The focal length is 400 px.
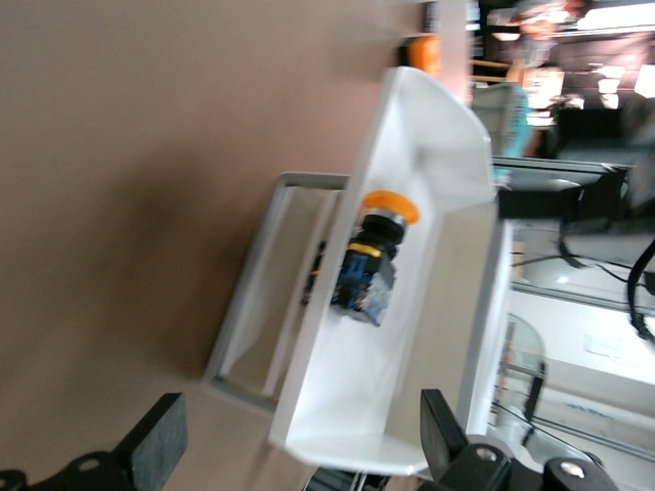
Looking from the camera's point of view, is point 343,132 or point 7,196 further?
point 343,132

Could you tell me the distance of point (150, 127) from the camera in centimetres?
35.0

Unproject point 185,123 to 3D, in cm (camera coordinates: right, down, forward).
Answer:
(-14.0, -12.3, 38.2)

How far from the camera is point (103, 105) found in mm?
311

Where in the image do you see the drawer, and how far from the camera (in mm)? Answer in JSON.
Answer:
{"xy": [409, 338], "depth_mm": 399}

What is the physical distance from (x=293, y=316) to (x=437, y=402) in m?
0.312

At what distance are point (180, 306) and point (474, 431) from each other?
31.7 cm

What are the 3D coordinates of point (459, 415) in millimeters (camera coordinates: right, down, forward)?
(111, 144, 341)

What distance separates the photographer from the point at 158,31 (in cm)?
34.1

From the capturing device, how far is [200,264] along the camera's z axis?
0.431 metres

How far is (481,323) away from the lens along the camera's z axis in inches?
13.97

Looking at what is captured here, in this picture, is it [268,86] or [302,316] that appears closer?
[302,316]

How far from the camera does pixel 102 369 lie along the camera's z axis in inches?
13.71

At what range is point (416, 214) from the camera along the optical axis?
32.0cm

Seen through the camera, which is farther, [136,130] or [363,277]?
[136,130]

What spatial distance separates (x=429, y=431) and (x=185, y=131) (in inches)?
13.84

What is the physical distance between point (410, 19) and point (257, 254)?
2.171ft

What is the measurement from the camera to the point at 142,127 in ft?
1.126

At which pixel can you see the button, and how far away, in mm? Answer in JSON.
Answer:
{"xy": [374, 261], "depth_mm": 300}
